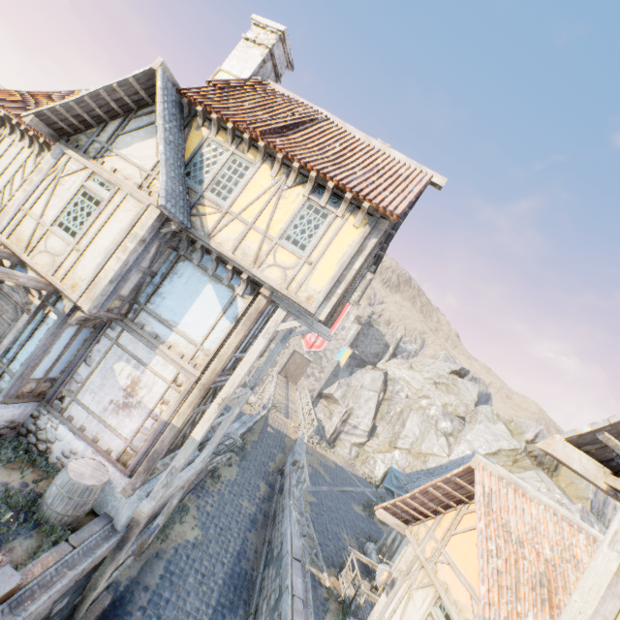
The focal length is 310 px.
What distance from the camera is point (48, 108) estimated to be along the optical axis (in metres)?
7.91

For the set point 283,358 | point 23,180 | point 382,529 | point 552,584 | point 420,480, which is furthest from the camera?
point 283,358

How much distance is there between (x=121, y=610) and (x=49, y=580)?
435 centimetres

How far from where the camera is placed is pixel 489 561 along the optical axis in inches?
227

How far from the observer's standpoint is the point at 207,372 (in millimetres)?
7895

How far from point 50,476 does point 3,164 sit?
9987mm

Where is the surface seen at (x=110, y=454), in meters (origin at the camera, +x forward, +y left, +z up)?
(7.98, 5.12, -3.73)

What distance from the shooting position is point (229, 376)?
387 inches

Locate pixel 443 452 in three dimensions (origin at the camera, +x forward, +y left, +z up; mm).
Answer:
(33062, -14207, -15240)

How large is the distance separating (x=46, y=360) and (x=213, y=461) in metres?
7.37

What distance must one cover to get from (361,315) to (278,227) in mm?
36018

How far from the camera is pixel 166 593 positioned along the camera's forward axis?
9.55 metres

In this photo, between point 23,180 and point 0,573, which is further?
point 23,180

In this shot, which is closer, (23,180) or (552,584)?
(552,584)

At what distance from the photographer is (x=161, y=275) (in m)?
8.58

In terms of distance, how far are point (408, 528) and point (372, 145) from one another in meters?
11.8

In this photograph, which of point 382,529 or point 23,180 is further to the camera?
point 382,529

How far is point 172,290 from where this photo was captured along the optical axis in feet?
27.9

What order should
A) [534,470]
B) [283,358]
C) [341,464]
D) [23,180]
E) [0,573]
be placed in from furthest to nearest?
[283,358] → [534,470] → [341,464] → [23,180] → [0,573]

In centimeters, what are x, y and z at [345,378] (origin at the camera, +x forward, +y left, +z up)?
(4394, -501, -968)

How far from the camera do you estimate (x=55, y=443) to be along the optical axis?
26.0 ft

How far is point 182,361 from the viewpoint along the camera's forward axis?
813 centimetres

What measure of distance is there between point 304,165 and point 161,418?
7377 millimetres
